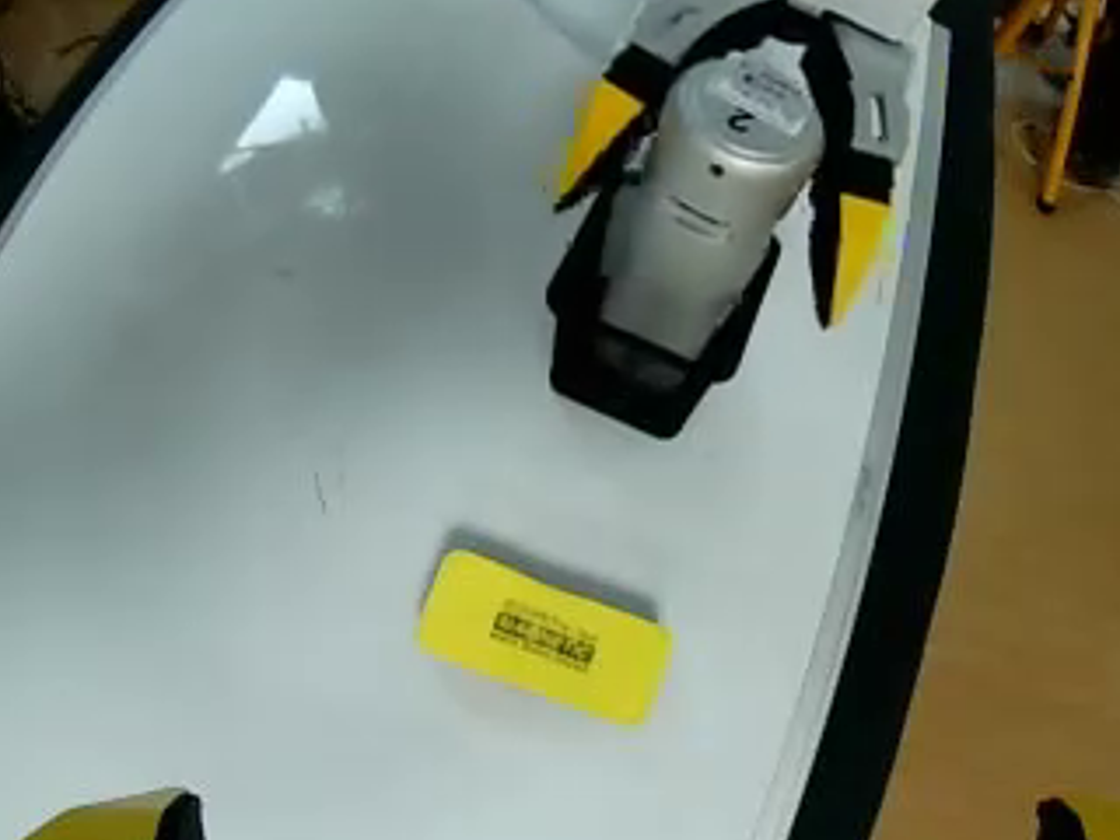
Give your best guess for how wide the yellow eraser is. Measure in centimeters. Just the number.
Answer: 4.5
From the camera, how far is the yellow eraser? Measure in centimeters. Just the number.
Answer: 31.7
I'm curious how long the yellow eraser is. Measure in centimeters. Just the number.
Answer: 10.8
